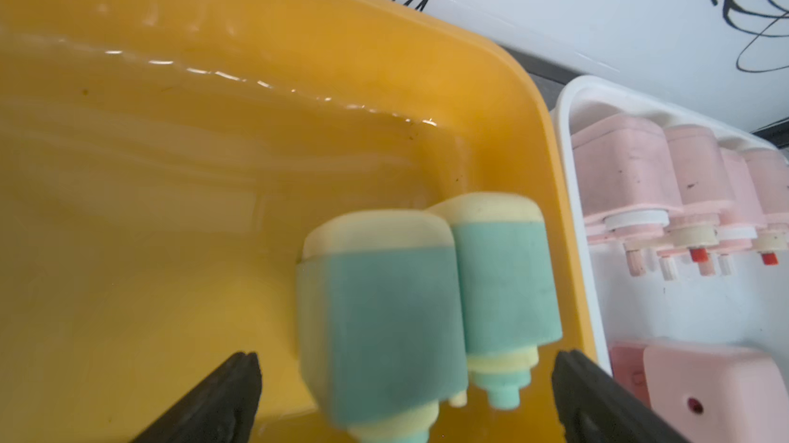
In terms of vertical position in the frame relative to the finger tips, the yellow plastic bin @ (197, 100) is further up.
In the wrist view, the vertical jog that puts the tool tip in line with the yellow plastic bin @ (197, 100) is 4.8 centimeters up.
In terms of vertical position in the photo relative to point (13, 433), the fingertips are further up.
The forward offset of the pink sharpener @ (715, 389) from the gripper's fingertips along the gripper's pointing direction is 5.1 centimeters.
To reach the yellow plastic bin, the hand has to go left.
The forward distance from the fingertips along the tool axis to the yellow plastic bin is 11.3 centimeters.
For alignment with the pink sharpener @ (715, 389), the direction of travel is right.
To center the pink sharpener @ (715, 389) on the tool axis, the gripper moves 18.0 centimeters right and 9.3 centimeters down.
